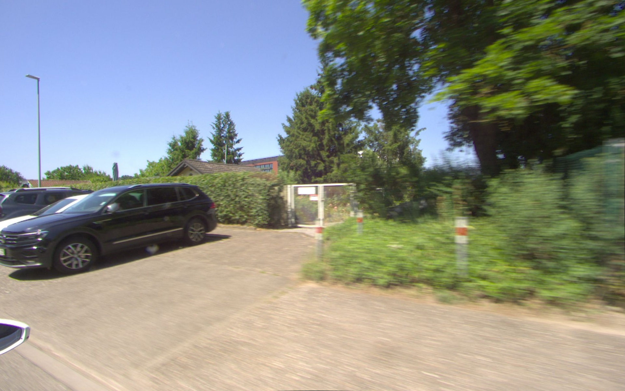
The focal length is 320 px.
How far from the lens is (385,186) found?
351 inches

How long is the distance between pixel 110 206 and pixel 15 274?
6.69 ft

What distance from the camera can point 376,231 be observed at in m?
6.66

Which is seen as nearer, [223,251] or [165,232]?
[223,251]

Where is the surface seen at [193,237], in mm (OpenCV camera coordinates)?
(-3211, 934, 8592)

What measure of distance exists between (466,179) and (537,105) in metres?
1.94

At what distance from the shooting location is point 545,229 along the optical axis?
12.4 feet

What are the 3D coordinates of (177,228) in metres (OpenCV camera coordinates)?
(-3.45, 0.67, 8.12)

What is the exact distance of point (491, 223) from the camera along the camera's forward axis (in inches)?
227

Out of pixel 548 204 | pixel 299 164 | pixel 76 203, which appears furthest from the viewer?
pixel 299 164

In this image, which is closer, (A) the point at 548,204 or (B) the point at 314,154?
(A) the point at 548,204

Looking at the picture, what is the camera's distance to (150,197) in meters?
7.57

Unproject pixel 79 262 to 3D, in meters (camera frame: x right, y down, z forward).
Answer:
(-5.06, 1.27, 6.91)

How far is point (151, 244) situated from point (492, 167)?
9.04 m

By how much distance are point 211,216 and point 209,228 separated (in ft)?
1.09

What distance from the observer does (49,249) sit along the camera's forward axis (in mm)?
5888

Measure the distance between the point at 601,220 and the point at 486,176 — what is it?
3413mm

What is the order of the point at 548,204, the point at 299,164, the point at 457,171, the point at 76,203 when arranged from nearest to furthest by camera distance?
1. the point at 548,204
2. the point at 457,171
3. the point at 76,203
4. the point at 299,164

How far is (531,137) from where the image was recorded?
360 inches

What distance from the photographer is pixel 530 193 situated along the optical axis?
4.16 meters

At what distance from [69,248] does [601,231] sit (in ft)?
27.6

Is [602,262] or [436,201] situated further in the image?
[436,201]

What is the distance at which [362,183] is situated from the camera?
9.69 meters
